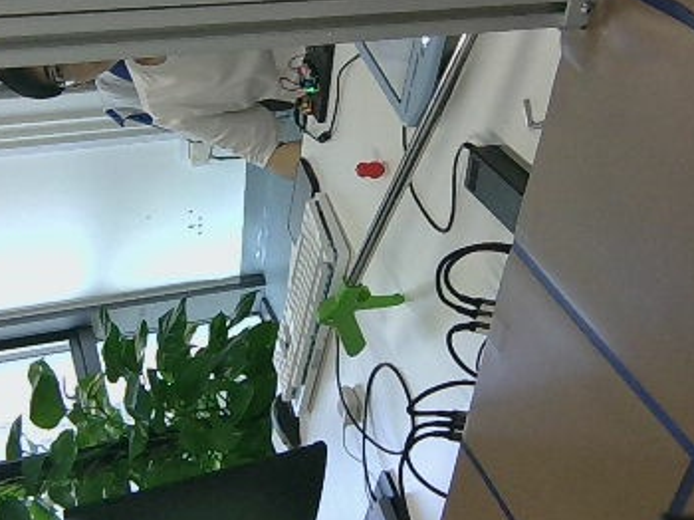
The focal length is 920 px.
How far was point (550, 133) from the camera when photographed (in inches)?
27.66

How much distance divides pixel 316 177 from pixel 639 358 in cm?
82.2

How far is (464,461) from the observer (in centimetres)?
92.4

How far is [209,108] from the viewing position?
1678mm

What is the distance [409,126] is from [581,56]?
15.19 inches

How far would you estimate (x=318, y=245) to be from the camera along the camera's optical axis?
1360 millimetres

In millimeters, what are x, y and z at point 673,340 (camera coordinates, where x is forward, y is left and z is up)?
(618, -212, -52)

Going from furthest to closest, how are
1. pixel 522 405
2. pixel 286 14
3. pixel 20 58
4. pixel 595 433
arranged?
1. pixel 522 405
2. pixel 595 433
3. pixel 286 14
4. pixel 20 58

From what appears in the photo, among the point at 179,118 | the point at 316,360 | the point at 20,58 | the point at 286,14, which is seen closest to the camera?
the point at 20,58

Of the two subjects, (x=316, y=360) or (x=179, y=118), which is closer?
(x=316, y=360)

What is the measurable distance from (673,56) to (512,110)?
0.307m

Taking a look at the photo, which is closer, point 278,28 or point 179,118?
point 278,28

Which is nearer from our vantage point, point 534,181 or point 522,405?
point 534,181

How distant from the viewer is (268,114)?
1717 mm

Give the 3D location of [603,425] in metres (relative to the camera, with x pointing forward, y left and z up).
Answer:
(0.703, -0.189, -0.122)

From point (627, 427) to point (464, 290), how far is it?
35.8cm

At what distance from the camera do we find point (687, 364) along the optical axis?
607 millimetres

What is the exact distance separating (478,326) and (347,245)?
424mm

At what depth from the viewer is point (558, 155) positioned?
70.0 centimetres

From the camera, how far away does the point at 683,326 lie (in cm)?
60.6

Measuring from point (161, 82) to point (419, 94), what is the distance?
2.520 ft

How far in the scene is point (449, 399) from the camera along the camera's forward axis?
1.056m

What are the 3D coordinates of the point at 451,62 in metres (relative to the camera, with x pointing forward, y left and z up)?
(0.870, -0.098, 0.187)
